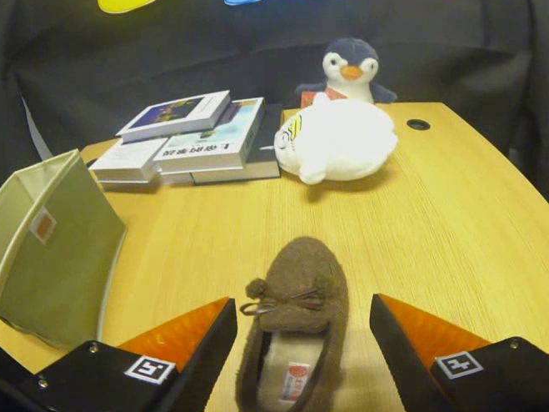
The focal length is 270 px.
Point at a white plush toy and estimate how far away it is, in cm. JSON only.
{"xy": [334, 142], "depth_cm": 38.3}
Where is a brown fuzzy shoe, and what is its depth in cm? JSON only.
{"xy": [290, 365], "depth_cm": 21.0}
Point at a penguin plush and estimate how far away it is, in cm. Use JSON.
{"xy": [349, 62], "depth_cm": 41.1}
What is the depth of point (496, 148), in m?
0.665
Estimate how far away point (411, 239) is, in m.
0.326
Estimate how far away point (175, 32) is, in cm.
56.4
